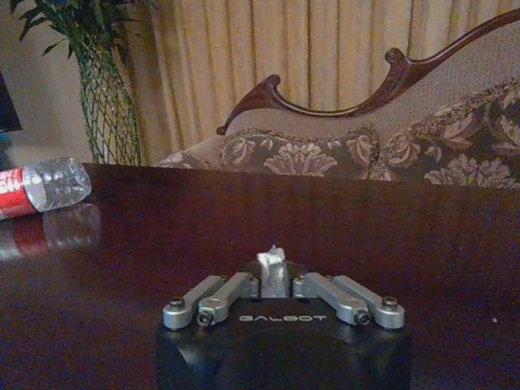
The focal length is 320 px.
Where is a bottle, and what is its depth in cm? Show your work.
Location: (41, 189)
Edge pixels: (38, 162), (47, 210)
Size in the image = √((47 - 38)² + (210 - 162)²) = 49 px
True size ≈ 6.3 cm
Depth = focal length · true size / size in the image = 320 · 6.3 / 49 = 41.1 cm
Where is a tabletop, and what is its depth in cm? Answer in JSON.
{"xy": [162, 243], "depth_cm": 32.2}
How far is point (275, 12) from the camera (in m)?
1.935
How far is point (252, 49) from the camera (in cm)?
208.3
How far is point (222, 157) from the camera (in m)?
1.523
